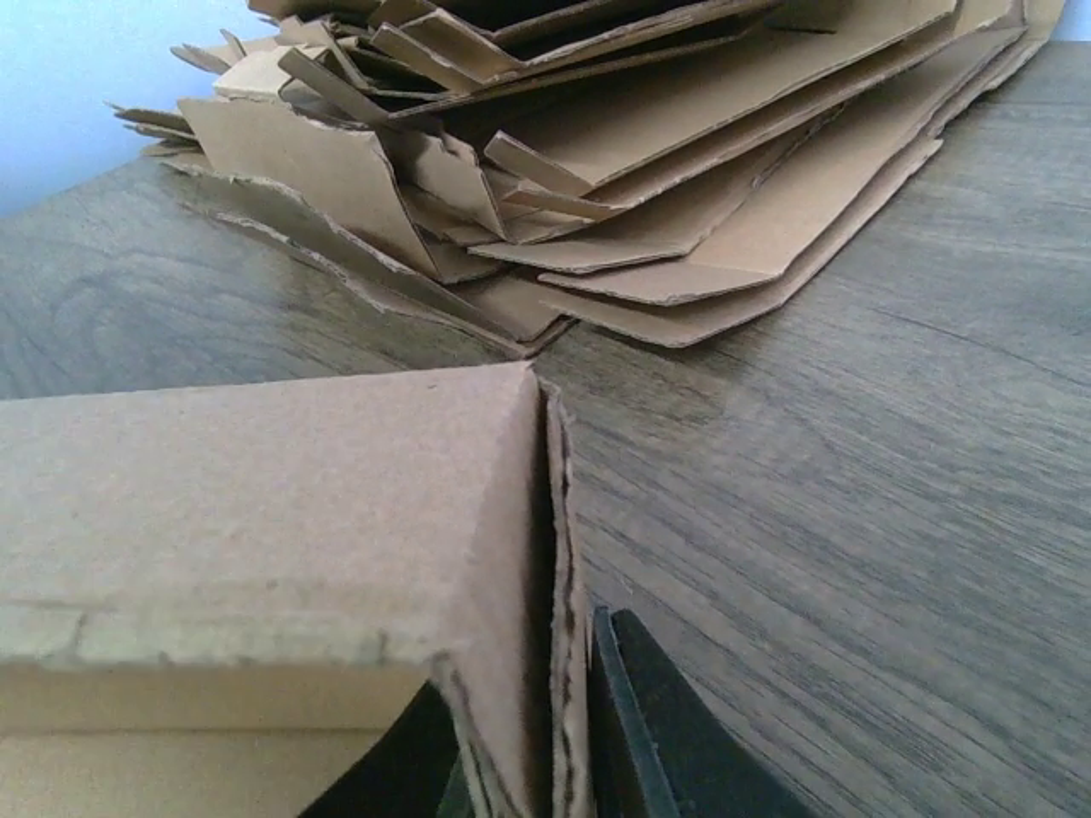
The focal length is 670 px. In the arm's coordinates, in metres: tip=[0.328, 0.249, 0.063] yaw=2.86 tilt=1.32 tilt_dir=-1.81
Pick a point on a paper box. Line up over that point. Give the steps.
Paper box: at (244, 566)
Where the gripper would land: (553, 648)
Offset right in the image ≈ -0.015 m
Offset up in the image ≈ -0.019 m (measured in the arm's xy plane; from this camera angle, the point appears above the landing spot)
Image right, in the arm's axes = (cos(yaw), sin(yaw)) = (cos(2.86), sin(2.86)) = (-0.961, 0.278)
Image up, in the arm's axes = (-sin(yaw), cos(yaw)) = (-0.278, -0.961)
Move = offset right · image right + offset up · image up = -0.015 · (-0.961, 0.278) + (-0.019) · (-0.278, -0.961) = (0.020, 0.014) m
New position = tip + move = (0.328, 0.249) + (0.020, 0.014) = (0.348, 0.263) m
Distance to move = √(0.020² + 0.014²) = 0.024 m
Lined up to begin with (within 0.02 m)? 0.024 ≥ 0.02, so no
